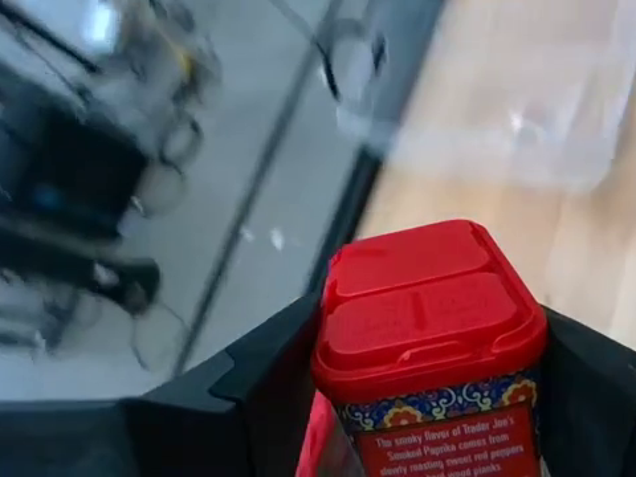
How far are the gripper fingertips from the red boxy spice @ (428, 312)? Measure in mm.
25 mm

